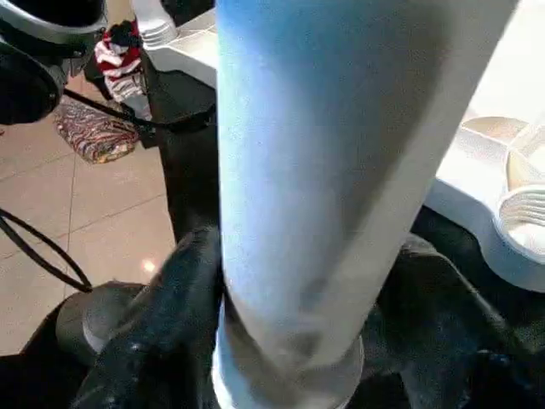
When the held leg at pixel (333, 170) and the point at (394, 296) are compared by distance to the camera, the closer is the held leg at pixel (333, 170).
The camera depth at the point at (396, 305) is seven centimetres.
The estimated distance from the point at (329, 348) to the held leg at pixel (333, 170) is five centimetres.
